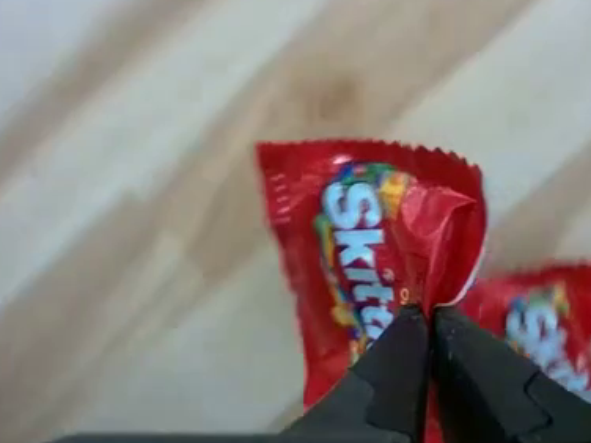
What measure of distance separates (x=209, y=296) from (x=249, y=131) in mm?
55

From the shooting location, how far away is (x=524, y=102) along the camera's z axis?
0.15 meters

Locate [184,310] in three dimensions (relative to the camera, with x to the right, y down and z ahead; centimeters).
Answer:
(-3.5, 2.9, 17.5)

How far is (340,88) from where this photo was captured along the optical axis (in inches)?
6.37

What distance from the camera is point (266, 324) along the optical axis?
0.560 feet

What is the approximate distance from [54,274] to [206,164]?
0.06m

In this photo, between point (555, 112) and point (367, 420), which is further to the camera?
point (555, 112)

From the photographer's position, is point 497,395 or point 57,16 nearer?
point 497,395

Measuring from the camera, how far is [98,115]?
175mm

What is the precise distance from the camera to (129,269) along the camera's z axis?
0.579ft

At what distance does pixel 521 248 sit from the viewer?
155mm

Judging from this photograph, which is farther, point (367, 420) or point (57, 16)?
point (57, 16)

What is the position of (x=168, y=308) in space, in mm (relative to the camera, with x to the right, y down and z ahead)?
(-40, 29, 175)

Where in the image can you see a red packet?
(371, 242)

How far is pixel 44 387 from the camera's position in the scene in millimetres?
184

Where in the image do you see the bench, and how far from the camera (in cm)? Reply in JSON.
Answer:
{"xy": [82, 139], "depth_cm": 17.6}

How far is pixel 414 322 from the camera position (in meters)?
0.09

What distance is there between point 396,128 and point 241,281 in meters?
0.07

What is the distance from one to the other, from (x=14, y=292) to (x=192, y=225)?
0.06 metres
